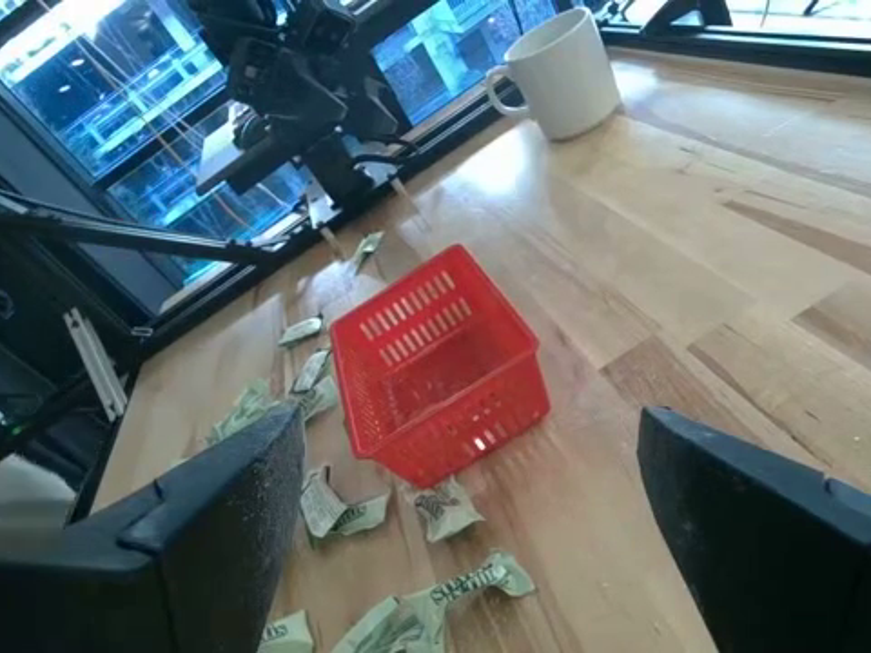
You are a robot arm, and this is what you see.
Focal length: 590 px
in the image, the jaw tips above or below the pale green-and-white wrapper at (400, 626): above
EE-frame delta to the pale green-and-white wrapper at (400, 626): 1 inch left, 7 inches down, 5 inches forward
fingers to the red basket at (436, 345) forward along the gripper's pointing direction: 12 inches
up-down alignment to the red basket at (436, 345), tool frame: 4 inches down
